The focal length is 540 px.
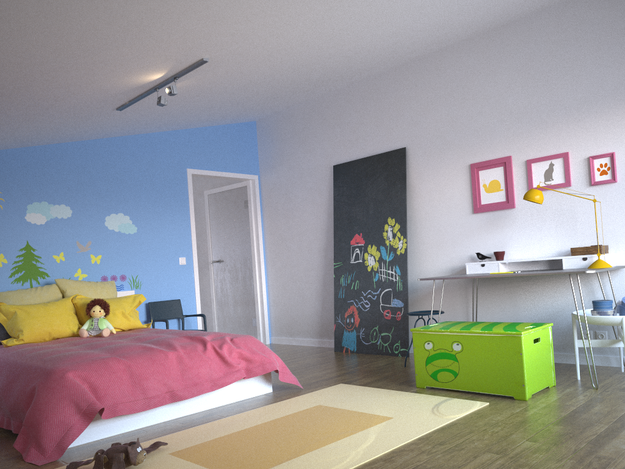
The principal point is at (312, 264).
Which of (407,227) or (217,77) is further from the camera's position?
(407,227)

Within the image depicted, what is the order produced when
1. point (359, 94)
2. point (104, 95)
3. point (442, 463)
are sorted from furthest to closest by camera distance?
point (359, 94) → point (104, 95) → point (442, 463)

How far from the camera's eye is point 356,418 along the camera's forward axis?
3127mm

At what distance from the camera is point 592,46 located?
160 inches

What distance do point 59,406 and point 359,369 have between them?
8.23ft

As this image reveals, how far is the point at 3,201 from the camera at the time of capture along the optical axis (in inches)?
187

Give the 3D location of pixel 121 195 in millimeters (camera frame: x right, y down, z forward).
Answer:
(-1953, -708, 5533)

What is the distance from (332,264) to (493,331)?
2.84 meters

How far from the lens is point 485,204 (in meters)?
4.71

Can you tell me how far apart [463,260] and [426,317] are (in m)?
0.68

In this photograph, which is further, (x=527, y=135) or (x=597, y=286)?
(x=527, y=135)

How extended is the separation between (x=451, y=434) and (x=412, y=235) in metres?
2.80

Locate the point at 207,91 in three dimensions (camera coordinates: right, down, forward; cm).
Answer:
(-85, -140, 440)

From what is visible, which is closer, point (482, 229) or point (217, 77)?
point (217, 77)

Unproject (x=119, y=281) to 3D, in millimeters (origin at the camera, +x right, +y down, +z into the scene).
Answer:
(-1952, 177, 5460)

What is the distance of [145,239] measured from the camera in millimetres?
5694

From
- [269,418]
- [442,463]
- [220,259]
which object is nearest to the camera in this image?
[442,463]

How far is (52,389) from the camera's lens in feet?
9.69

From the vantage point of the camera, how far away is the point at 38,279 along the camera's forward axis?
4.92 m

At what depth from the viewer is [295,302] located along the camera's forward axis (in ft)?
21.3

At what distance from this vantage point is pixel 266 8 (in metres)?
2.73

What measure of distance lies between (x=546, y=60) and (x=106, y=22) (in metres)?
3.42

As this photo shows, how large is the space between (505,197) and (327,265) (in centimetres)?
219
